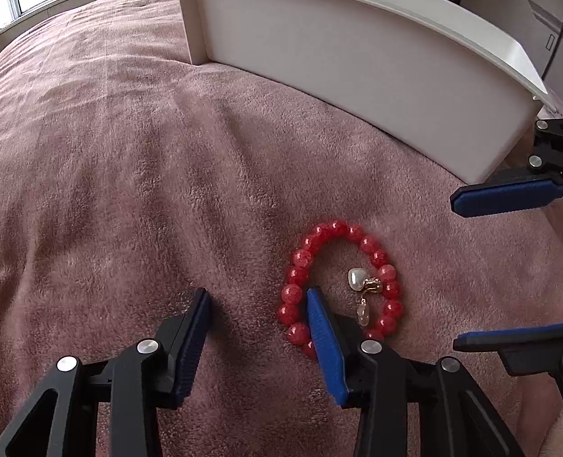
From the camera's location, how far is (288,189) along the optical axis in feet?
0.498

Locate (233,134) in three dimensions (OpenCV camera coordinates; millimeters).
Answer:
(-30, -60, 168)

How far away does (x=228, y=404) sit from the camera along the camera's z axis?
0.093m

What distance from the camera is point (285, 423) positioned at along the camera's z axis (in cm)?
9.1

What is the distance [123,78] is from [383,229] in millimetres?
247

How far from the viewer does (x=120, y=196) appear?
133 millimetres

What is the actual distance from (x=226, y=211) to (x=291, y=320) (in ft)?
0.205

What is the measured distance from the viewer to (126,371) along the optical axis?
0.060 metres

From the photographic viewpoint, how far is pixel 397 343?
0.115 metres

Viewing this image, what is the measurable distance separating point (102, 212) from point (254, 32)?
0.581 feet

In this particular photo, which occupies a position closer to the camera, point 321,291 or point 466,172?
point 321,291

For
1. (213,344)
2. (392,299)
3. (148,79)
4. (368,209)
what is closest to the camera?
(213,344)

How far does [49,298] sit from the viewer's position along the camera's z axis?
0.099m

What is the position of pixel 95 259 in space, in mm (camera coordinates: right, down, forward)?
(-92, 16, 114)

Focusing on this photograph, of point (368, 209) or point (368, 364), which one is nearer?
point (368, 364)

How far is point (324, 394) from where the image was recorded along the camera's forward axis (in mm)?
100

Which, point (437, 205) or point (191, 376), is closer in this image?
point (191, 376)

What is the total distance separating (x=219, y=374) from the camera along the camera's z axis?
0.099 metres

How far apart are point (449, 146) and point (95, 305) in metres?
0.233

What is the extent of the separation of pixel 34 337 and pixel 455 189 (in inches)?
10.70

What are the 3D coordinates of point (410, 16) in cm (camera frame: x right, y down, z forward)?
(7.2, -11.2, 10.4)

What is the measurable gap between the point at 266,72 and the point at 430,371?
238 millimetres

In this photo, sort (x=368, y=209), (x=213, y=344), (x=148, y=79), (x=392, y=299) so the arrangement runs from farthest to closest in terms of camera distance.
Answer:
1. (x=148, y=79)
2. (x=368, y=209)
3. (x=392, y=299)
4. (x=213, y=344)
